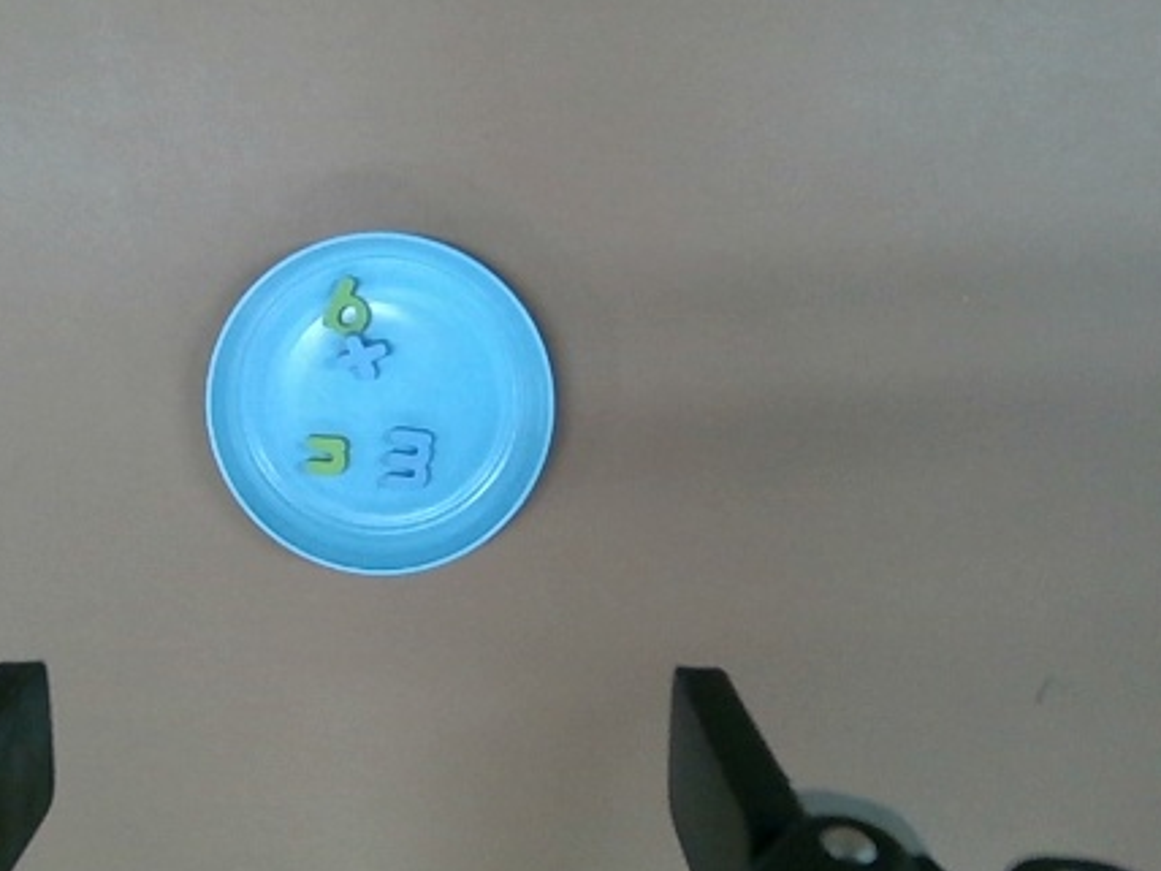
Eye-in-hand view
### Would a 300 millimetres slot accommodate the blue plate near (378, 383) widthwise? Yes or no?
yes

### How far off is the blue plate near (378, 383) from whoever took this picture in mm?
622

